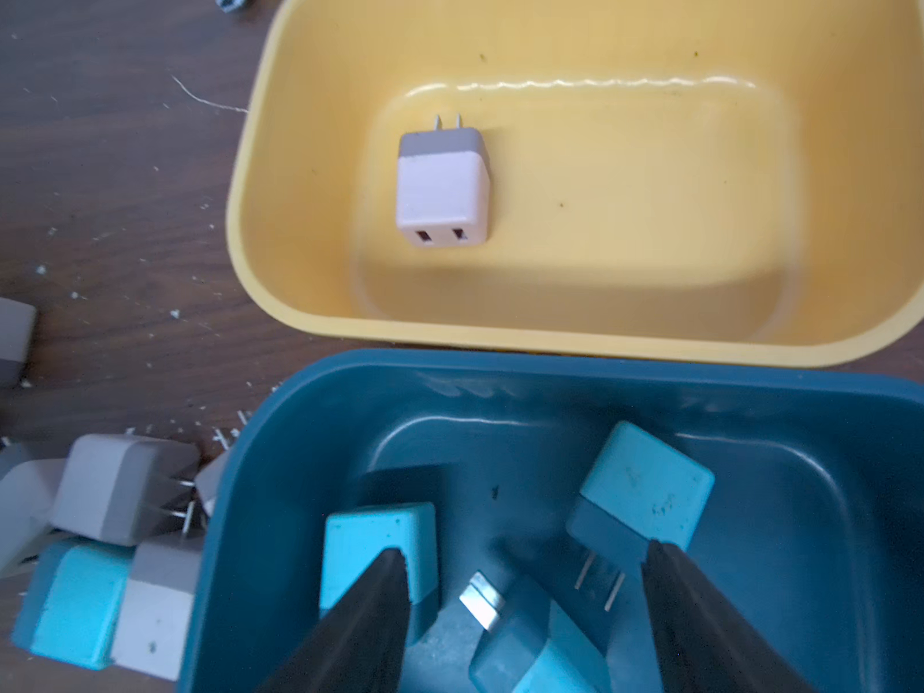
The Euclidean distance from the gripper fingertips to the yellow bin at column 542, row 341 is 62 millimetres.
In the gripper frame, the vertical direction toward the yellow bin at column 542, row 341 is up.
